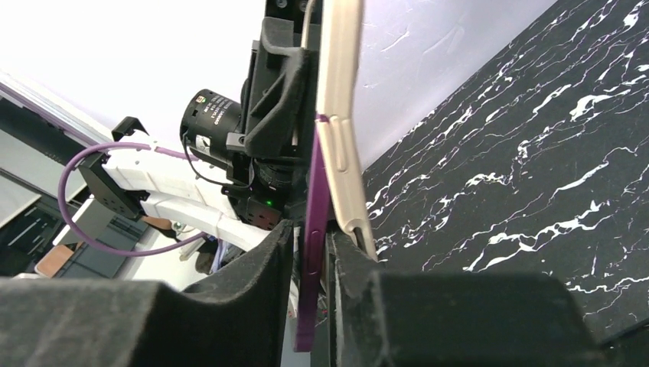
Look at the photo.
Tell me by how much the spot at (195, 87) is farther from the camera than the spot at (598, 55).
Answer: approx. 237 mm
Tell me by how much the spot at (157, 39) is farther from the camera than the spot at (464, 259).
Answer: approx. 216 mm
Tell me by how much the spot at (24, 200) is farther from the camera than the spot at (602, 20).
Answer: approx. 2076 mm
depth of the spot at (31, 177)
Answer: approx. 2578 mm
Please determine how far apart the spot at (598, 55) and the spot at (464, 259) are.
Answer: approx. 315 mm
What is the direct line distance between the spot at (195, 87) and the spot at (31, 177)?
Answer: approx. 2813 mm
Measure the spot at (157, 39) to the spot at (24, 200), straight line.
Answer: approx. 2799 mm
